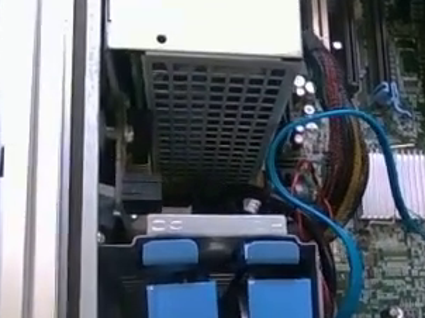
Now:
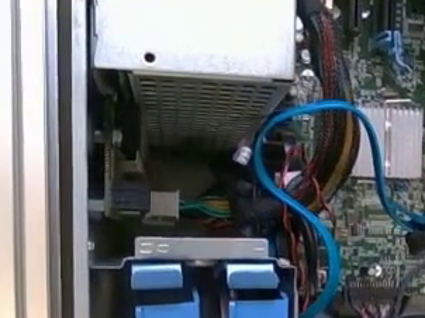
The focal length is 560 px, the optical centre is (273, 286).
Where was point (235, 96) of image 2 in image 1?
[245, 91]
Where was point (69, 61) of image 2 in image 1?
[83, 38]
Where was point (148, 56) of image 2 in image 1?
[160, 38]
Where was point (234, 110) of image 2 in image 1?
[243, 118]
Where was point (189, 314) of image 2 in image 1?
[205, 295]
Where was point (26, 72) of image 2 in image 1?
[41, 139]
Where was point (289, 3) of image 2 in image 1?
out of view
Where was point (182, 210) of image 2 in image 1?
hidden
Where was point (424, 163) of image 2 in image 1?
out of view
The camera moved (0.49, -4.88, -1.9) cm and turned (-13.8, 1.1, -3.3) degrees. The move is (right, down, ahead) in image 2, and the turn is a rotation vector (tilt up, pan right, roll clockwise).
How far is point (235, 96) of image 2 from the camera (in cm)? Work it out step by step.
Match in image 1: (245, 91)
Lens distortion: small
With the camera's turn undone = (245, 91) rotated by (13.8, -1.1, 3.3) degrees = (247, -80)
Disparity in y = -80 − 96 = -176 px
Pixels from centre = -80 − 286 = -366 px
Depth = (focal length × move down − pixels from centre × move ahead) / disparity = (560 × (-4.88) − (-366) × (-1.9)) / (-176) = (-2732.8 − 695.4) / (-176) = -3428.2 / (-176) = 19.5 cm
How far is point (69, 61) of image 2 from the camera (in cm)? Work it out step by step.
Match in image 1: (83, 38)
Lens distortion: small
With the camera's turn undone = (83, 38) rotated by (13.8, -1.1, 3.3) degrees = (61, -163)
Disparity in y = -163 − 61 = -224 px
Pixels from centre = -163 − 286 = -449 px
Depth = (focal length × move down − pixels from centre × move ahead) / disparity = (560 × (-4.88) − (-449) × (-1.9)) / (-224) = (-2732.8 − 853.1) / (-224) = -3585.9 / (-224) = 16.0 cm
